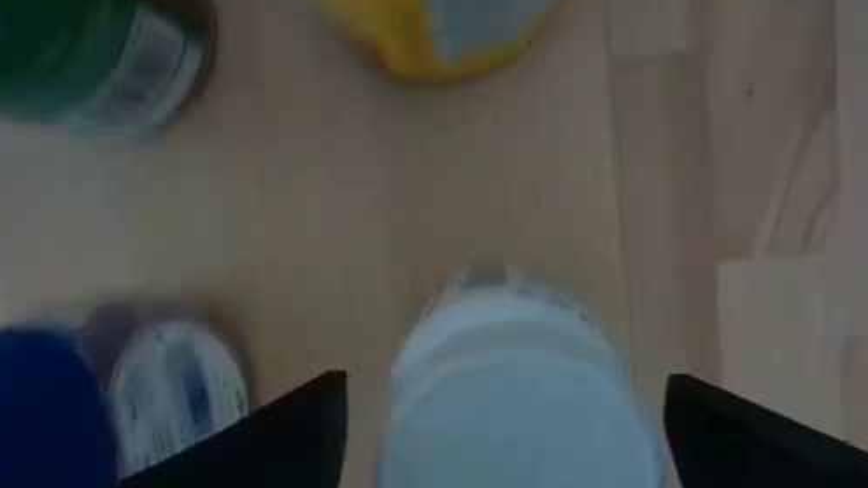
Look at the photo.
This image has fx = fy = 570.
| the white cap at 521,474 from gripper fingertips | 2.6 cm |
